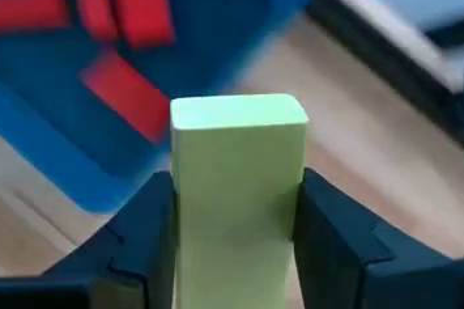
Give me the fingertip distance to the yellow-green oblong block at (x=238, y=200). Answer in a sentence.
The yellow-green oblong block at (x=238, y=200) lies roughly 17 mm from the fingertips.
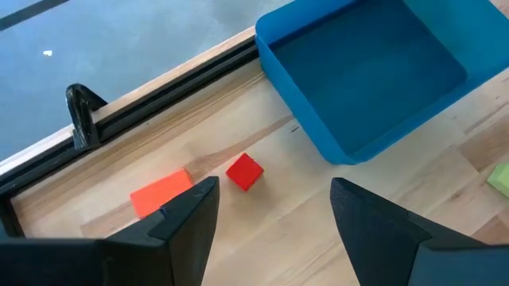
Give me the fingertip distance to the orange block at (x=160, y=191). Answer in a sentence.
The orange block at (x=160, y=191) lies roughly 185 mm from the fingertips.
